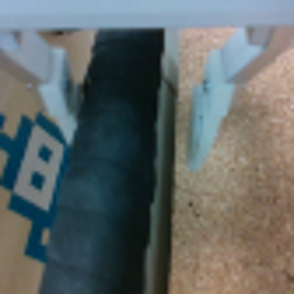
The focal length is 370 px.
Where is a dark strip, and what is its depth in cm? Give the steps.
Pixel: (110, 176)
Endpoints: (71, 157), (151, 166)
Apparent size = √((151 - 71)² + (166 - 157)²) = 81 px
True size ≈ 2.8 cm
Depth = focal length × true size / apparent size = 370 × 2.8 / 81 = 12.8 cm
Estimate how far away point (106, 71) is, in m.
0.146
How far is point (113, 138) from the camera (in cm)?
13.0
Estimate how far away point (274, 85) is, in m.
0.288
